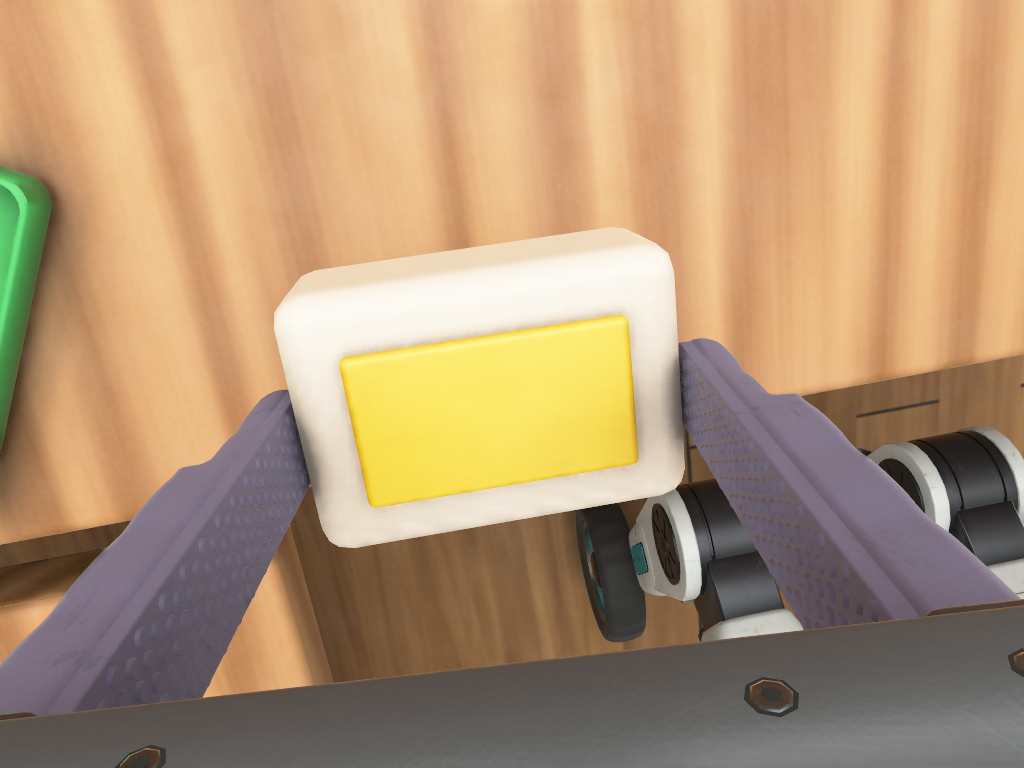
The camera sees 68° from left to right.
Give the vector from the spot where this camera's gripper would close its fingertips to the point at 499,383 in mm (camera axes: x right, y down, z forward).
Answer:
(2, -6, -26)

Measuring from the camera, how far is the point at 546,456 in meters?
0.189

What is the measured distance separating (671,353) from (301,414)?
93 millimetres

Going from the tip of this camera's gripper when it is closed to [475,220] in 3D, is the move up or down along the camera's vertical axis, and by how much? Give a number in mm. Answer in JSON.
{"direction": "up", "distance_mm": 76}

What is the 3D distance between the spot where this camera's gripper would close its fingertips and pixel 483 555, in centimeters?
103.0

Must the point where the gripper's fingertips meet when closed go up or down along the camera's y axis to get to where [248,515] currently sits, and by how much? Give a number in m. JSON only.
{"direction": "down", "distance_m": 0.021}

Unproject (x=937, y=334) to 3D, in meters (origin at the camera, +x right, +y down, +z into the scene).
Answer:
(0.208, -0.024, 0.368)

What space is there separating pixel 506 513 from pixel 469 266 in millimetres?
65

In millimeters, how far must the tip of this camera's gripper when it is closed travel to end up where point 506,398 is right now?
25

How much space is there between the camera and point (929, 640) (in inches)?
2.85

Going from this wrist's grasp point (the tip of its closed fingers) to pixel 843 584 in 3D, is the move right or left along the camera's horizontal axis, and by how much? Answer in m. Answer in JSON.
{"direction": "right", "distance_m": 0.052}

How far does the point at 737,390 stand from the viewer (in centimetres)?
16.4

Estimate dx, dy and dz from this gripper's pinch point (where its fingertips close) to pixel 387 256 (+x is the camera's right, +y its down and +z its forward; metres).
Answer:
(-0.048, -0.061, 0.115)

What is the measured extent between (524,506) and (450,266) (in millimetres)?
65

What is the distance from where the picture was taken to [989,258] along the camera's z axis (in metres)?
0.359

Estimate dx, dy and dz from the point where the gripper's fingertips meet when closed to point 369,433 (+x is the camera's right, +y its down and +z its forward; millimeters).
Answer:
(-29, 6, -26)

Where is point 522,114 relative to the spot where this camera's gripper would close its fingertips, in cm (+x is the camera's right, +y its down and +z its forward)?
(0.9, -11.7, 10.4)

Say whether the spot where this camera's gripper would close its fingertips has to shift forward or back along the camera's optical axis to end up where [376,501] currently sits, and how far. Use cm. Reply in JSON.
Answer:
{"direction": "back", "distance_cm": 2.0}

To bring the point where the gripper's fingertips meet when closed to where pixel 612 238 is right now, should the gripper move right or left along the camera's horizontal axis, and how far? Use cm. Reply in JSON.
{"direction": "right", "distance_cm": 3.1}

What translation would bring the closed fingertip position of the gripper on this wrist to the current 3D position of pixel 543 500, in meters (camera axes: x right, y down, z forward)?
(0.013, 0.025, -0.010)
